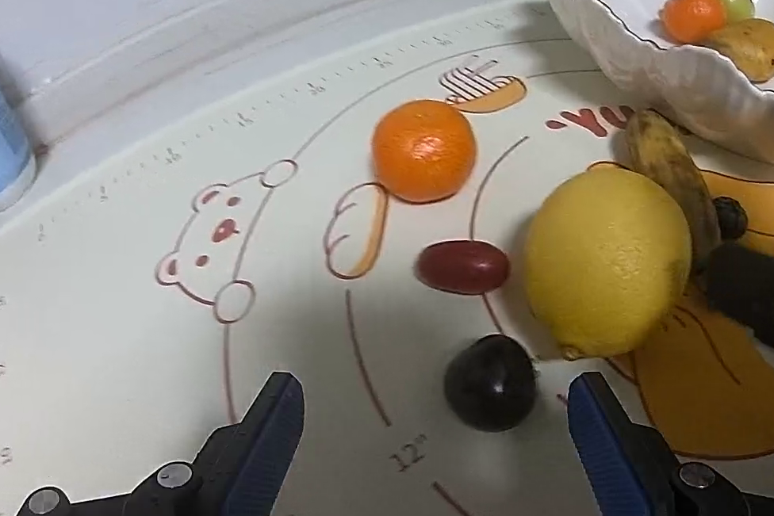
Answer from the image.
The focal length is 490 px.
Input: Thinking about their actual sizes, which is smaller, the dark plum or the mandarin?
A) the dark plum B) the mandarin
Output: A
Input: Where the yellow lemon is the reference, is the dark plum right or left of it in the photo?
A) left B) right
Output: A
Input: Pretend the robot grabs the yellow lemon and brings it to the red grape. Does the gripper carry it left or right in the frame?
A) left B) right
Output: A
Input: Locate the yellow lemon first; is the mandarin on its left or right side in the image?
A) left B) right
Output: A
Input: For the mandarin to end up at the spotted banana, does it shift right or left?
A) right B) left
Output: A
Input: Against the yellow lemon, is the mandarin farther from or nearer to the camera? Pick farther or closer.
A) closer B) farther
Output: B
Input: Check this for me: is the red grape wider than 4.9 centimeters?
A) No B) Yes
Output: A
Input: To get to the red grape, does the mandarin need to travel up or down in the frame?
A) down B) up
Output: A
